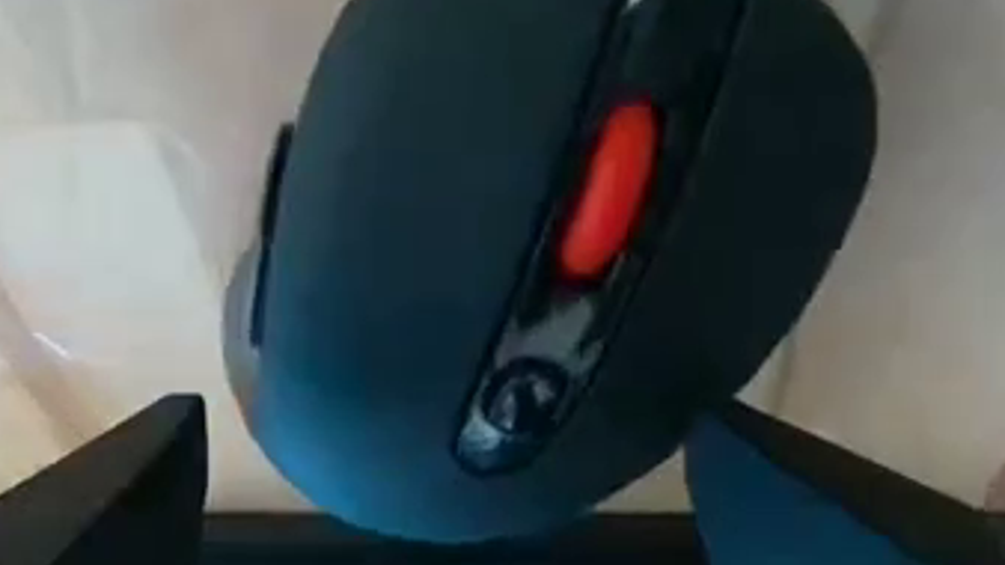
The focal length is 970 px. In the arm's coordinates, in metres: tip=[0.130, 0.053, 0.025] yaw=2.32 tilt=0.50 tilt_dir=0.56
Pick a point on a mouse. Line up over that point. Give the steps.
Mouse: at (560, 215)
Where the gripper would land: (460, 438)
Error right in the picture ≈ 0.007 m
Error up in the picture ≈ 0.032 m
Picture right, in the arm's axes = (cos(yaw), sin(yaw)) = (cos(2.32), sin(2.32)) = (-0.681, 0.732)
Picture up, in the arm's axes = (-sin(yaw), cos(yaw)) = (-0.732, -0.681)
Move = error right · picture right + error up · picture up = 0.007 · (-0.681, 0.732) + 0.032 · (-0.732, -0.681) = (-0.028, -0.017) m
Target = tip + move = (0.130, 0.053) + (-0.028, -0.017) = (0.102, 0.036) m
Length of the move = √((-0.028)² + (-0.017)²) = 0.033 m
Lined up before the move (within 0.02 m)? 0.033 ≥ 0.02, so no
